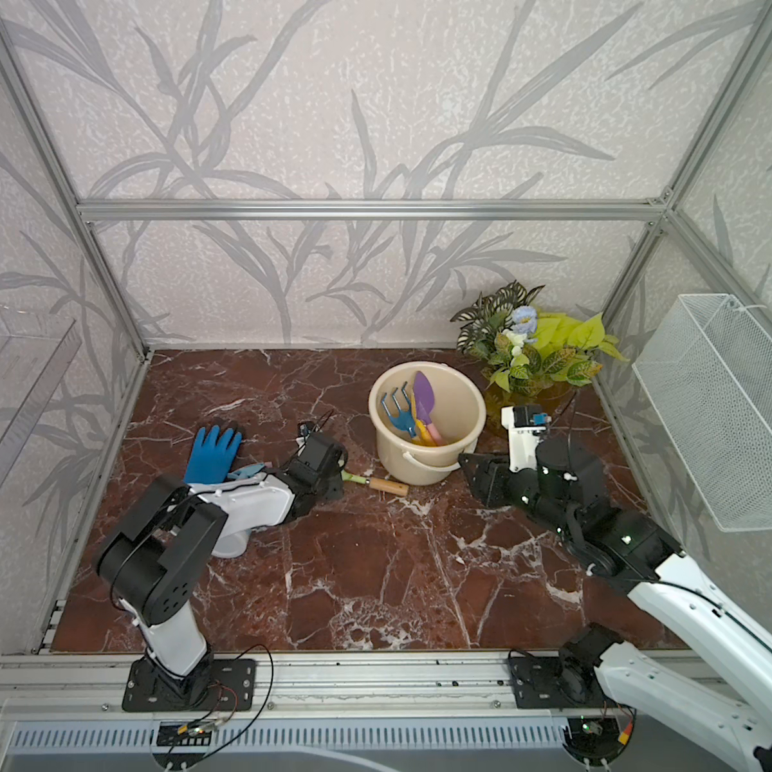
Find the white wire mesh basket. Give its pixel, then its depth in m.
(769, 457), 0.615 m
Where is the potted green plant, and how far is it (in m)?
(530, 352), 0.922 m
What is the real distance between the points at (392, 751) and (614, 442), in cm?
75.9
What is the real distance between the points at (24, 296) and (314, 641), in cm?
78.8
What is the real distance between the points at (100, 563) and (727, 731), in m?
0.671
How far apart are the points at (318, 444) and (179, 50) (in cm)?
67.9
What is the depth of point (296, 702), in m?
0.739
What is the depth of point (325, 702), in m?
0.738
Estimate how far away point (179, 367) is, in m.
1.194
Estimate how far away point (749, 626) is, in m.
0.450
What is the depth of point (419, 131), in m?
0.873
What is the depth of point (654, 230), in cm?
98.6
